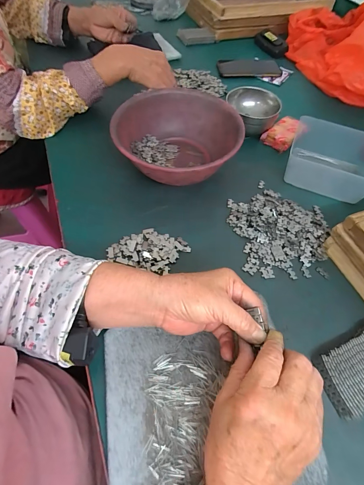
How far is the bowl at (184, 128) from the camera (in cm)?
48.2
